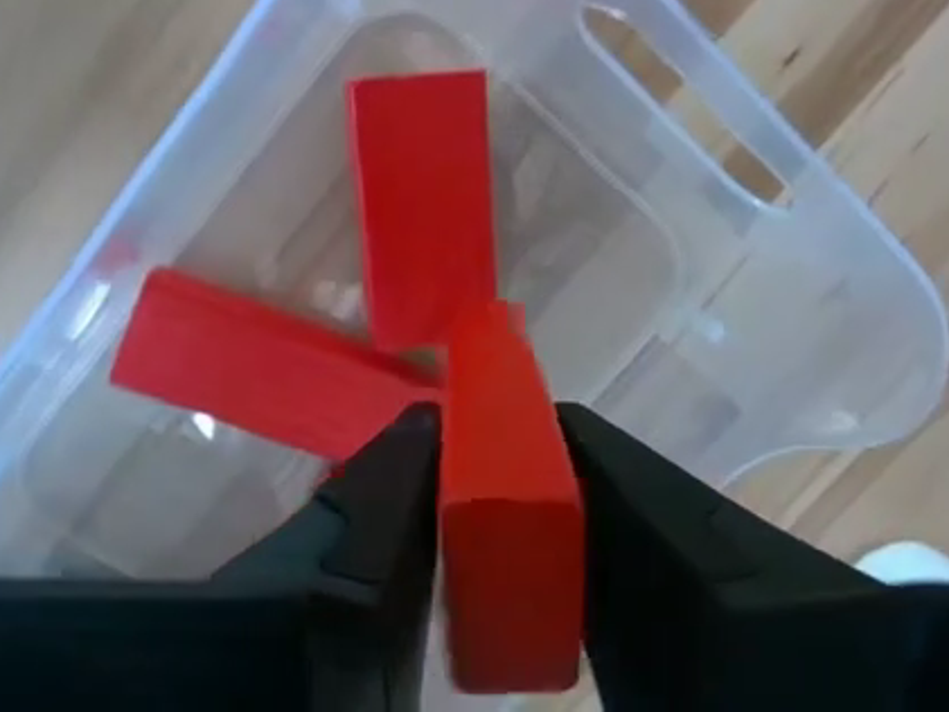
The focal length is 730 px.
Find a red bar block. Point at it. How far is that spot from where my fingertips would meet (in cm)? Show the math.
Where the fingertips would meet: pixel (507, 440), depth: about 11.0 cm
Red bar block: pixel (512, 512), depth: about 7.0 cm
Forward = object depth - fingertip depth = 7.0 - 11.0 = -4.0 cm
Right of the fingertips: about -0.3 cm
Down from the fingertips: about 0.0 cm
Total distance = sqrt(forward^2 + right^2 + down^2) = sqrt((-4.0)^2 + (-0.3)^2 + 0.0^2) = 4.0 cm
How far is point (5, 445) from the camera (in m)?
0.19
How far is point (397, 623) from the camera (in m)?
0.06
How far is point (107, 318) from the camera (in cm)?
18.4
